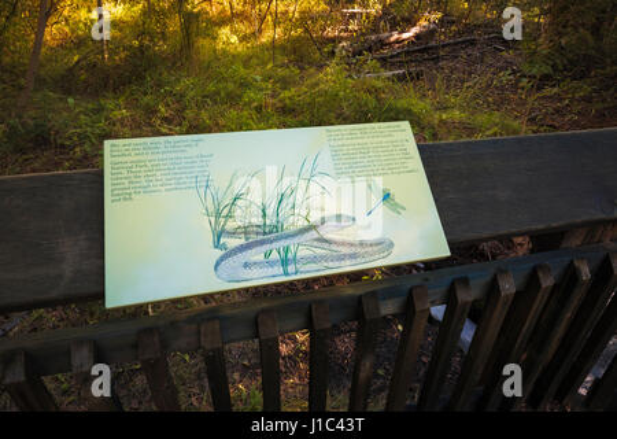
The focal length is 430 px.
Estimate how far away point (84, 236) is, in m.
0.729
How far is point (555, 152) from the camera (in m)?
0.982
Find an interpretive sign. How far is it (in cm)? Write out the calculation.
Position in the image: (263, 207)
Endpoints: (107, 224), (431, 194)
Span in pixels = √((431 − 107)² + (224 − 194)²) = 325 px
Actual span ≈ 60.0 cm
Depth = focal length × actual span / span in pixels = 430 × 60.0 / 325 = 79.4 cm
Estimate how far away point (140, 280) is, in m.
0.705
